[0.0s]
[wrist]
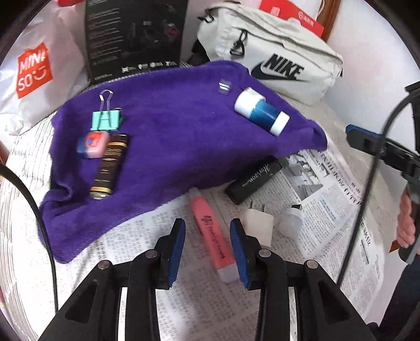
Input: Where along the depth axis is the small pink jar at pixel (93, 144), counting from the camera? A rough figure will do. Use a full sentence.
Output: The distance between the lens and the small pink jar at pixel (93, 144) is 5 in.
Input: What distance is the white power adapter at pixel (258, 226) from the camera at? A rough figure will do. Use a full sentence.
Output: The white power adapter at pixel (258, 226) sits 5 in from the camera.
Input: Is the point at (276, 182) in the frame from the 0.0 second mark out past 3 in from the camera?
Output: Yes.
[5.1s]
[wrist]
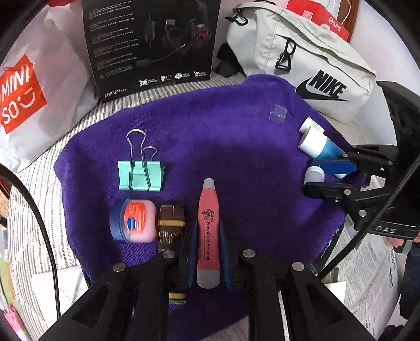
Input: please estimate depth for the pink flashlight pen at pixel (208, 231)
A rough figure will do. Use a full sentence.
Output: The pink flashlight pen at pixel (208, 231) lies at roughly 4 in from the camera.
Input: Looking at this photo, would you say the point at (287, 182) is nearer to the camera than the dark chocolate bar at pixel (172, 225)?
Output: No.
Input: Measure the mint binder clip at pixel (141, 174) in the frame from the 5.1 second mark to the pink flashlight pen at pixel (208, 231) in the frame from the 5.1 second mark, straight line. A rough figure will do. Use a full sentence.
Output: The pink flashlight pen at pixel (208, 231) in the frame from the 5.1 second mark lies at a distance from the mint binder clip at pixel (141, 174) in the frame from the 5.1 second mark of about 3 in.
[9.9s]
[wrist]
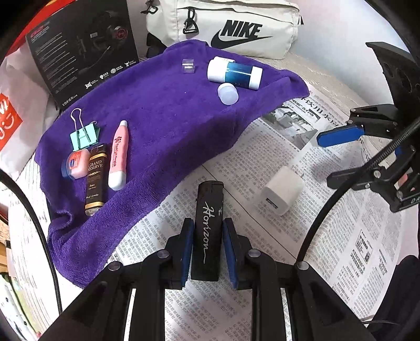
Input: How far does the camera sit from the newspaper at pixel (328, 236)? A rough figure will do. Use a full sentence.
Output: From where the picture was taken, the newspaper at pixel (328, 236) is about 4 in away.
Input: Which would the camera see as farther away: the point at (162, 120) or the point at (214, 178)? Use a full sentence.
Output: Of the point at (162, 120) and the point at (214, 178), the one with the larger depth is the point at (162, 120).
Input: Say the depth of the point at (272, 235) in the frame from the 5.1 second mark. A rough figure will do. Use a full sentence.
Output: The camera is separated from the point at (272, 235) in the frame from the 5.1 second mark by 5 in.
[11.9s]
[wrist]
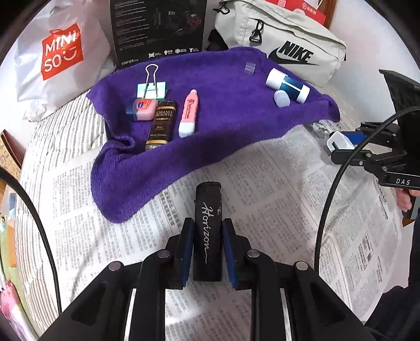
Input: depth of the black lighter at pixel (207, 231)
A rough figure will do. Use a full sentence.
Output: The camera depth at the black lighter at pixel (207, 231) is 4 in.
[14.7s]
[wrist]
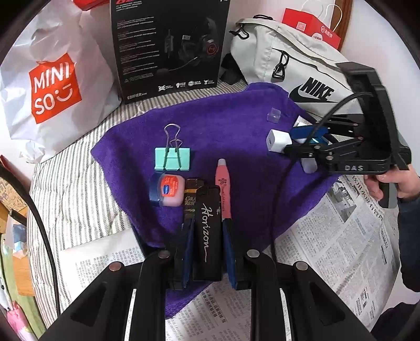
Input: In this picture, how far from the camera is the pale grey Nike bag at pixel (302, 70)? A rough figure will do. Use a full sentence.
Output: Seen from the camera, the pale grey Nike bag at pixel (302, 70) lies at a depth of 9 in.
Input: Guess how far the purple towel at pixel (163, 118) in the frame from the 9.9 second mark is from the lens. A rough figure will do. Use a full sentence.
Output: Seen from the camera, the purple towel at pixel (163, 118) in the frame from the 9.9 second mark lies at a depth of 7 in.
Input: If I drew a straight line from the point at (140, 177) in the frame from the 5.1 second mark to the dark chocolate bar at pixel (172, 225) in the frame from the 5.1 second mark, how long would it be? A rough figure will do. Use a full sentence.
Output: The dark chocolate bar at pixel (172, 225) in the frame from the 5.1 second mark lies at a distance from the point at (140, 177) in the frame from the 5.1 second mark of about 2 in.
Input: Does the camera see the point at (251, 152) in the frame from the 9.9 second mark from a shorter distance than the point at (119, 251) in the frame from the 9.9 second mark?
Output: No.
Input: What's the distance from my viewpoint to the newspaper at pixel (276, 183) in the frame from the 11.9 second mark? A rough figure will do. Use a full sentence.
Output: Looking through the camera, the newspaper at pixel (276, 183) in the frame from the 11.9 second mark is about 6 in away.
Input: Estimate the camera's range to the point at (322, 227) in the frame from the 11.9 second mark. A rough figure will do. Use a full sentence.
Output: Looking through the camera, the point at (322, 227) in the frame from the 11.9 second mark is about 5 in away.
